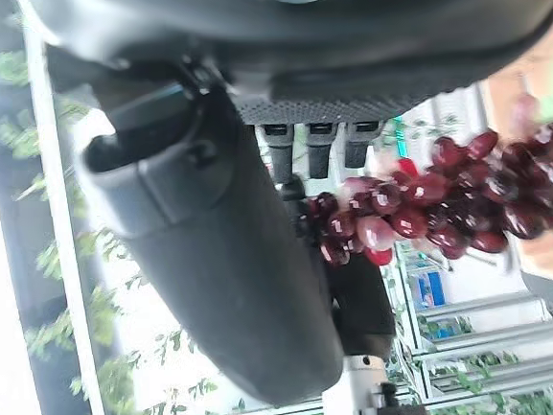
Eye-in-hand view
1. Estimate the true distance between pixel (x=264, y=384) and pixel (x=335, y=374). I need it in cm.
2.8 cm
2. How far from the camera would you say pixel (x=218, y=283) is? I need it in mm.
67 mm
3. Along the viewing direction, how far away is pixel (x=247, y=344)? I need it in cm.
7.7 cm
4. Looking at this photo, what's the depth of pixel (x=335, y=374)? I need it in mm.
99 mm
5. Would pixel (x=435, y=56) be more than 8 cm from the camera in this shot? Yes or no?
No
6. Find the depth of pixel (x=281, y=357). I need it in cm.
8.4 cm
